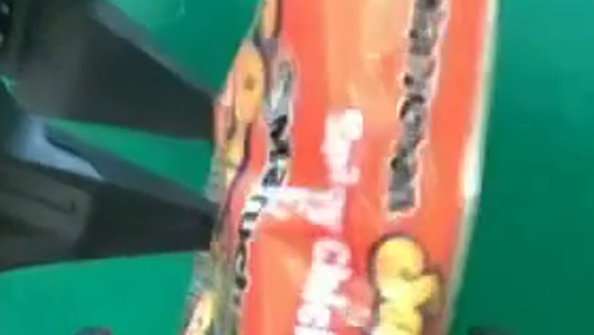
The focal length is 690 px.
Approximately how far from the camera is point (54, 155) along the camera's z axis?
0.16 m

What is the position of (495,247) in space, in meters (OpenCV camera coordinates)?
(0.043, 0.018, 0.154)

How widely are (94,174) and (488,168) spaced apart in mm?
94

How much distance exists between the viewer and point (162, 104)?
0.23 meters

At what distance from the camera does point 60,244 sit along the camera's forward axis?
17.4 centimetres

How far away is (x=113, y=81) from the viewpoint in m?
0.23

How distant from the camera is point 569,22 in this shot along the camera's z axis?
0.15 m

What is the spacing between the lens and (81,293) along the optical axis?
259 millimetres

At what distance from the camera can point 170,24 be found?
0.831 feet

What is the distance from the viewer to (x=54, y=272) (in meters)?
0.28

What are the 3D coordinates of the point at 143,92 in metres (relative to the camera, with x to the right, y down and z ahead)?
(-0.051, -0.025, 0.230)

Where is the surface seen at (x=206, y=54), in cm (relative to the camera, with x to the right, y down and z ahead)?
(-3.1, -3.8, 23.6)

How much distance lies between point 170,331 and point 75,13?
0.10m

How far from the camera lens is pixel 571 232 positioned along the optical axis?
0.473 feet
